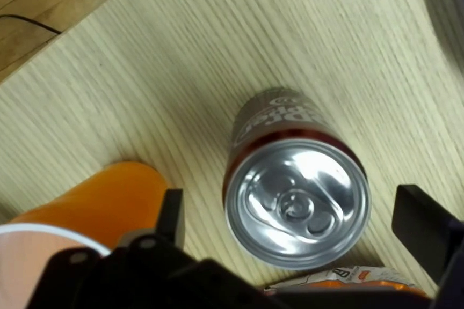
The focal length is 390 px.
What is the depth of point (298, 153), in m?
0.140
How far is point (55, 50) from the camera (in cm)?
24.1
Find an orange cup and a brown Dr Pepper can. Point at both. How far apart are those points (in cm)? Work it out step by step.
Orange cup: at (108, 207), depth ≈ 17.8 cm
Brown Dr Pepper can: at (296, 190), depth ≈ 14.4 cm
Difference in the image plane ≈ 7.9 cm
Depth difference = 17.8 - 14.4 = 3.4 cm
Distance = √(difference in the image plane² + depth difference²) = √(7.9² + 3.4²) = 8.6 cm
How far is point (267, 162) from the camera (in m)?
0.142
